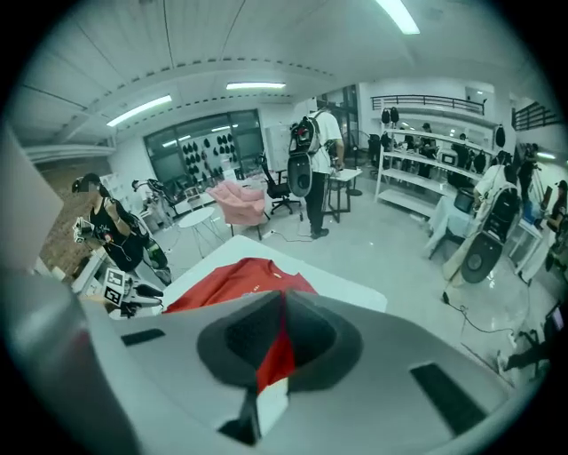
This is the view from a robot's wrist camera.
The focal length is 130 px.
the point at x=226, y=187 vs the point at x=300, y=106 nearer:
the point at x=226, y=187
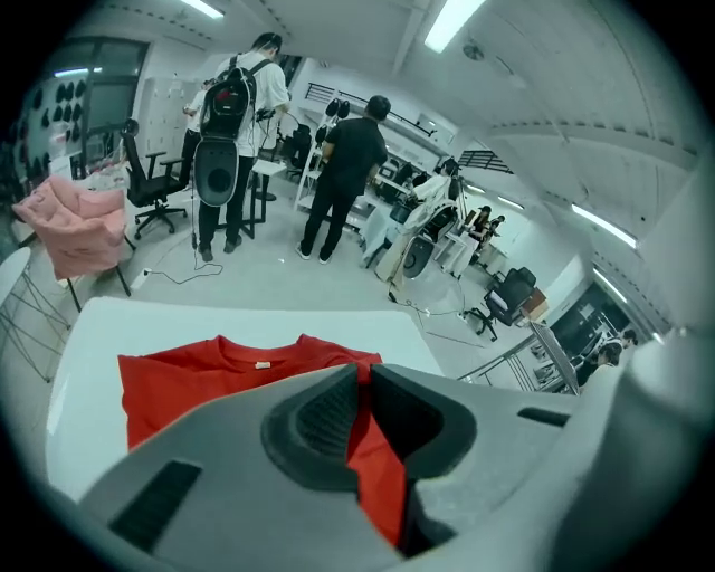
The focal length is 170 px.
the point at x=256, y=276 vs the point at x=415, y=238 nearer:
the point at x=256, y=276
